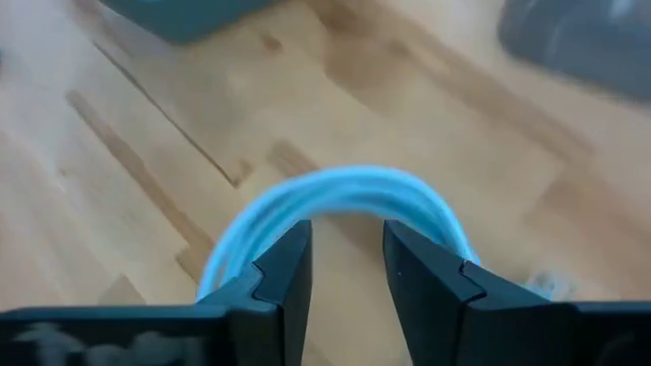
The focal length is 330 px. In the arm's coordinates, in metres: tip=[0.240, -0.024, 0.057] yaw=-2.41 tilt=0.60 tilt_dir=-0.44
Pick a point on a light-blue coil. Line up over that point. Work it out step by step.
Light-blue coil: at (336, 207)
Spot straight below the gripper: (379, 239)
Gap right in the picture ≈ -0.024 m
Gap up in the picture ≈ 0.017 m
Picture right, in the arm's axes = (cos(yaw), sin(yaw)) = (cos(-2.41), sin(-2.41)) = (-0.744, -0.668)
Picture up, in the arm's axes = (-sin(yaw), cos(yaw)) = (0.668, -0.744)
Move = gap right × picture right + gap up × picture up = -0.024 × (-0.744, -0.668) + 0.017 × (0.668, -0.744) = (0.029, 0.003) m
New position = tip + move = (0.240, -0.024) + (0.029, 0.003) = (0.269, -0.021) m
Length of the move = √(0.029² + 0.003²) = 0.029 m
Already lined up (within 0.02 m)? 0.029 ≥ 0.02, so no
